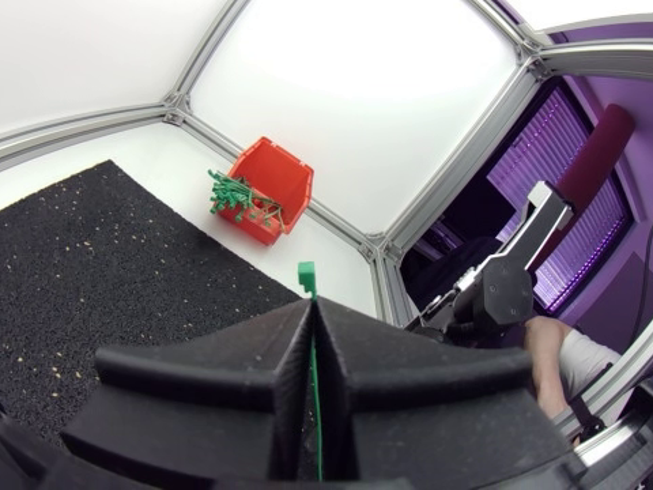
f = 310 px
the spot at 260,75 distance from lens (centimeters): 68.3
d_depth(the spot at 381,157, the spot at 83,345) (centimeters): 56.5
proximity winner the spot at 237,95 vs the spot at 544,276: spot at 237,95
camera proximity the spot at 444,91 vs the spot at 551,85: spot at 444,91
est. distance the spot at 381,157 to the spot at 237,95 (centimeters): 41.0
